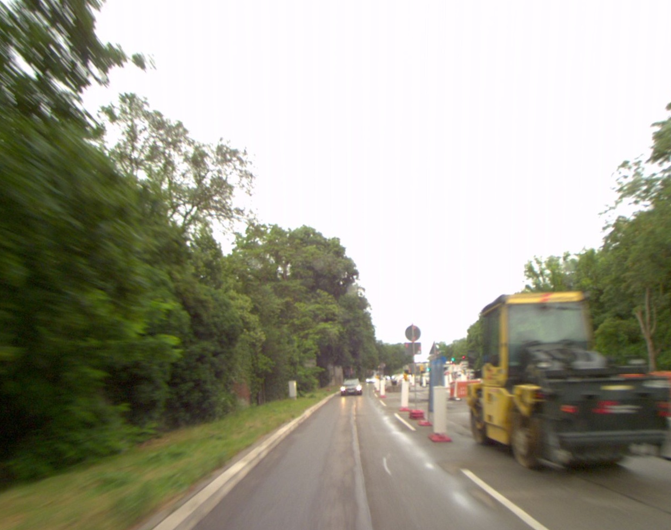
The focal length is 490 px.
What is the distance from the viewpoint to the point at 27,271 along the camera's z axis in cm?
644

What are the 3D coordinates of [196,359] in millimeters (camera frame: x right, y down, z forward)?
(-4582, 3102, 15868)

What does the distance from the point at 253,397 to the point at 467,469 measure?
68.8 feet

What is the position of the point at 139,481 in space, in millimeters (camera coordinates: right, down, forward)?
(-3133, 3384, 7244)

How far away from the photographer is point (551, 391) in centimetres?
672

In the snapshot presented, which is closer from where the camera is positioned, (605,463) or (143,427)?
(605,463)

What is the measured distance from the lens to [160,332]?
1260 centimetres

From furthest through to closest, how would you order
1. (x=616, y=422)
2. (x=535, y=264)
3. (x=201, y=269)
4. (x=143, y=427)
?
(x=535, y=264) > (x=201, y=269) > (x=143, y=427) > (x=616, y=422)

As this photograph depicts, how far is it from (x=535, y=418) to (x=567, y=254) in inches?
2151

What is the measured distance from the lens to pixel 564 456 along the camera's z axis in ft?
20.1

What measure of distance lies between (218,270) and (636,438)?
84.1 feet

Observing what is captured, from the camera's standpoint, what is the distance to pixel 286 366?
30390 mm

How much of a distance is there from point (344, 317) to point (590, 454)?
57083mm

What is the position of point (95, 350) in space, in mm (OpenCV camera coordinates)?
(-5165, 1830, 10441)

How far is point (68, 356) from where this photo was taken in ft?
34.5

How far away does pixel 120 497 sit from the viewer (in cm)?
605

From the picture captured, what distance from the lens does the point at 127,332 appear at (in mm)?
9469

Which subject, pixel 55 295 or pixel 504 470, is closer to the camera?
pixel 55 295

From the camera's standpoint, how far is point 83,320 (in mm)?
8696

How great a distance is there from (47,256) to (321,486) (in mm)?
4998

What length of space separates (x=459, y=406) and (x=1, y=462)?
1824cm

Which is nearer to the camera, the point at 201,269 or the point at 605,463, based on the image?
the point at 605,463

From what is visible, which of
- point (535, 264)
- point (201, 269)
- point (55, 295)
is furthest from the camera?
point (535, 264)
